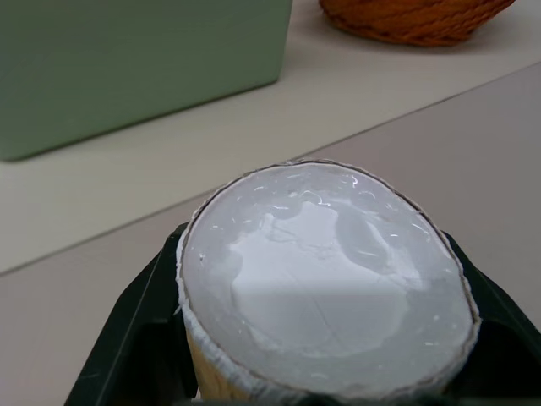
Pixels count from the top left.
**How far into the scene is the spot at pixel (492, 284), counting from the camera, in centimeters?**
6.7 cm

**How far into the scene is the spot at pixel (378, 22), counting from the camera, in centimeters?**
34.5 cm

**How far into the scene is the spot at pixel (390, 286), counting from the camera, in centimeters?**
6.2 cm

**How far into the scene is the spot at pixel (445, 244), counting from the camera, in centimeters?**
6.6 cm

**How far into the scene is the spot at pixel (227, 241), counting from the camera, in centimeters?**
6.7 cm

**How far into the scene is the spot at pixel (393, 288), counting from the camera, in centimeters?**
6.2 cm

